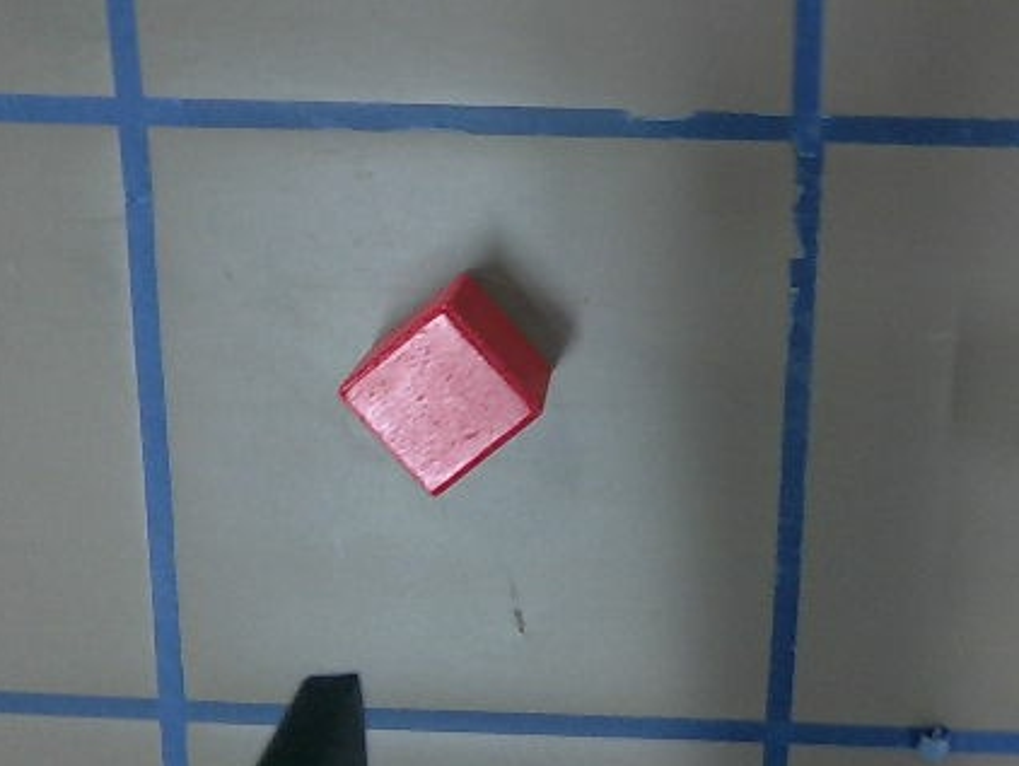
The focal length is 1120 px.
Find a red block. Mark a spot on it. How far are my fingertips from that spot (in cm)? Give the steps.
Where the fingertips would meet: pixel (696, 693), depth ≈ 16.0 cm
Red block: pixel (455, 383), depth ≈ 36.5 cm
Ahead = object depth - fingertip depth = 36.5 - 16.0 = 20.5 cm
Right of the fingertips ≈ -6.3 cm
Down from the fingertips ≈ -2.8 cm
Distance = √(ahead² + right² + down²) = √(20.5² + (-6.3)² + (-2.8)²) = 21.6 cm
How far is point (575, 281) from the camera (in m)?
0.409
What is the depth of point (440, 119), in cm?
39.7
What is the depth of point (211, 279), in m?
0.411
